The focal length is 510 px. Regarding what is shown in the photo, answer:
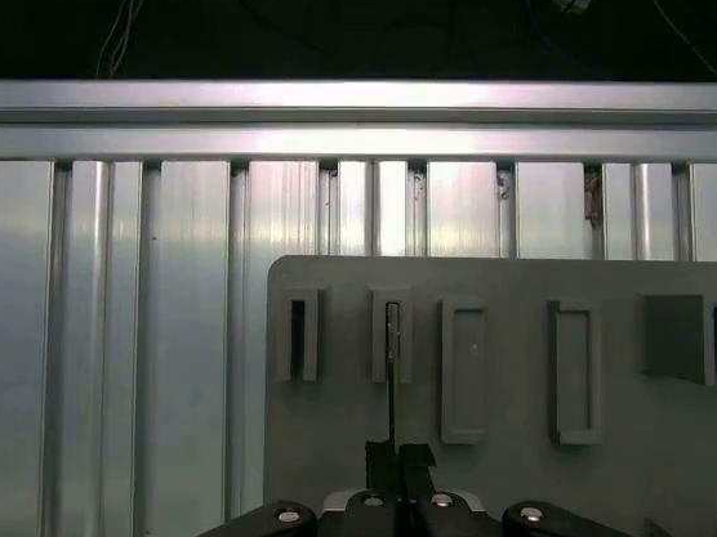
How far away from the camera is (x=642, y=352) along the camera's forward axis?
0.214 meters

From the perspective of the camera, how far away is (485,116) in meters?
0.231

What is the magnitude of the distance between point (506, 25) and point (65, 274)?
1.097 metres

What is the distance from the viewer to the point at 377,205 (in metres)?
0.229

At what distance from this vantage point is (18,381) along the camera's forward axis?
22.3cm

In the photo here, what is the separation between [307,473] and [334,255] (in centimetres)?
9.3

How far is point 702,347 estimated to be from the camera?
177 mm

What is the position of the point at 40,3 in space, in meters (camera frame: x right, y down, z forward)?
(-0.692, -0.579, 1.104)

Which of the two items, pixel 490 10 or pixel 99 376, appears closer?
pixel 99 376

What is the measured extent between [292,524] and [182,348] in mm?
143

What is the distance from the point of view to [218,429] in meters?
0.222

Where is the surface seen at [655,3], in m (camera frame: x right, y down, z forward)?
(0.641, -0.573, 1.083)

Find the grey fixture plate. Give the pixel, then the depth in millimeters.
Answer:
(623, 479), 211 millimeters

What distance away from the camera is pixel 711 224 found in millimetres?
226

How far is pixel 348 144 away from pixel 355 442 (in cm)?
13.0

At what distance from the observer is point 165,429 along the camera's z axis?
223 mm

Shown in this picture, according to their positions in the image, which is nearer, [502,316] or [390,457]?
[390,457]

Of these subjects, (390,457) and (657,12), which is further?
(657,12)
